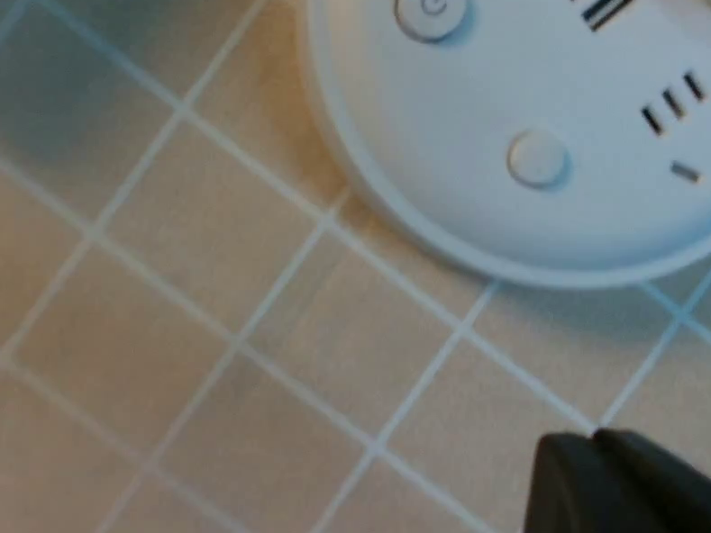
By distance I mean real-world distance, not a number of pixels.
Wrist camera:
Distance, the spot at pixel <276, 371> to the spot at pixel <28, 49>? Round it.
Around 11 cm.
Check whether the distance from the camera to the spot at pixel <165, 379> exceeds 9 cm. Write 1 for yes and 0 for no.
1
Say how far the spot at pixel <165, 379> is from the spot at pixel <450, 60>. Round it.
Approximately 11 cm.
